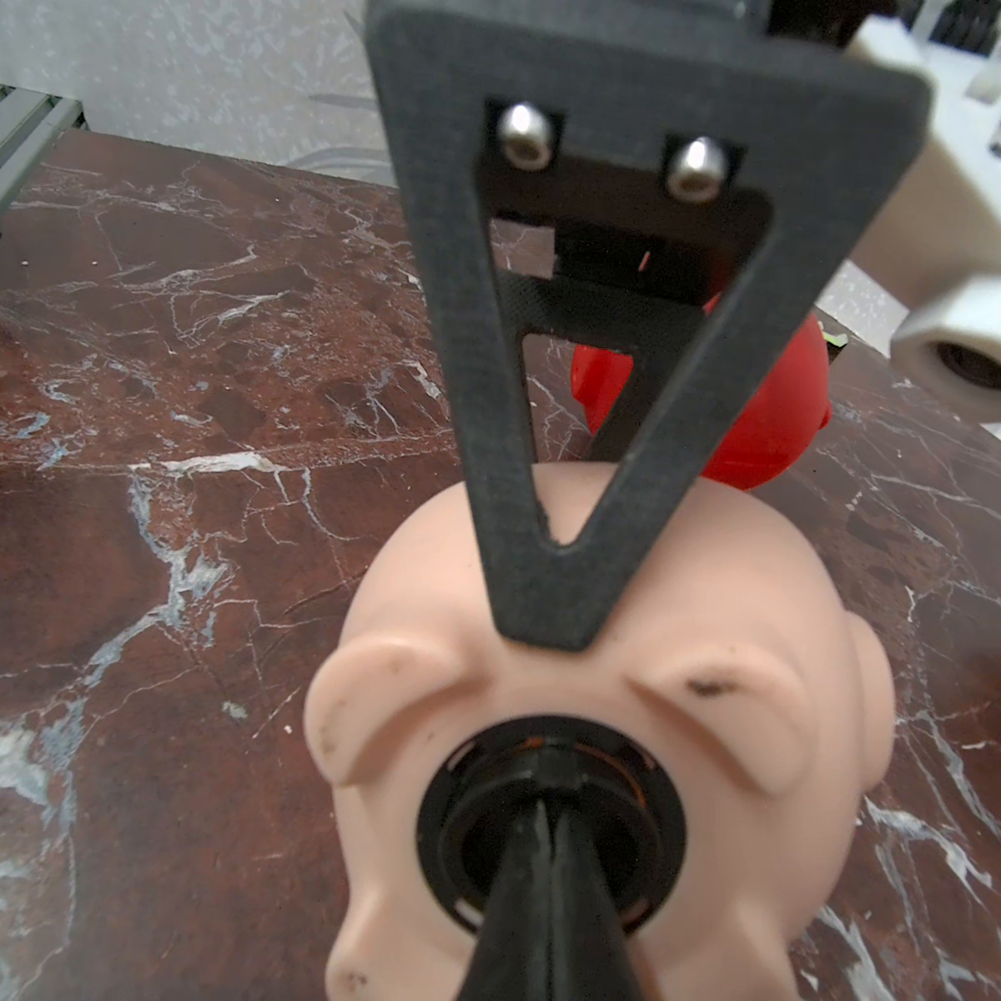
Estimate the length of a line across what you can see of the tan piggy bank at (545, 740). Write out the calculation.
Physical span ≈ 10.1 cm
Edges: (307, 740), (892, 740)
Apparent span = 892 − 307 = 585 px
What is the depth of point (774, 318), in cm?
6.9
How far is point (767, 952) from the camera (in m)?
0.087
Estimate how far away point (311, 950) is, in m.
0.128
